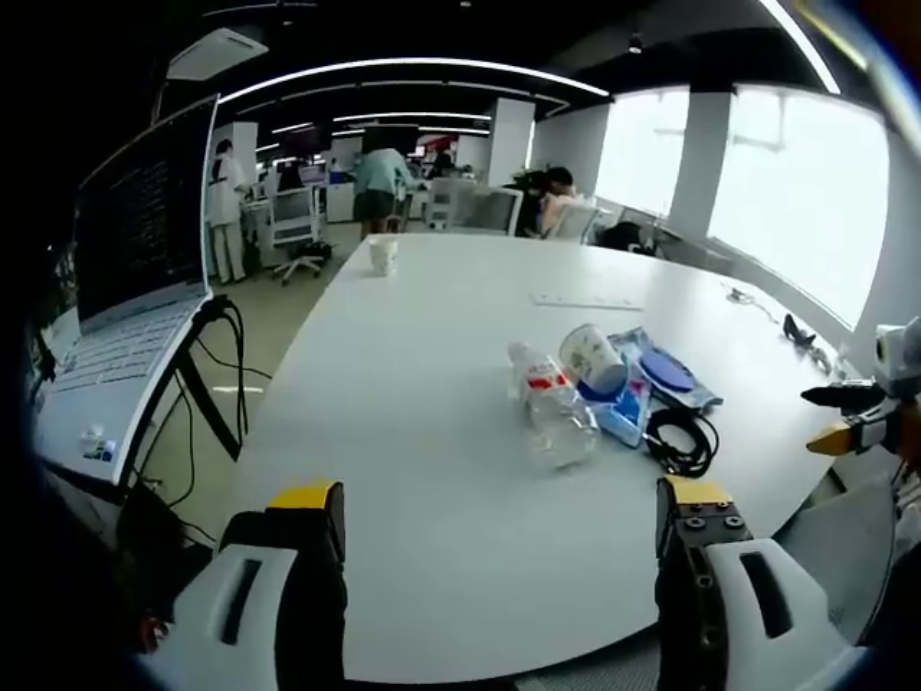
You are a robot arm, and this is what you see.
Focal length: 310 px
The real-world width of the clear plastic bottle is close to 0.06 meters.
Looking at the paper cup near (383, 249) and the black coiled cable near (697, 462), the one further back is the paper cup.
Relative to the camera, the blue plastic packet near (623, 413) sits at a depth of 0.36 meters.
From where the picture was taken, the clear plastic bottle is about 0.31 meters away.
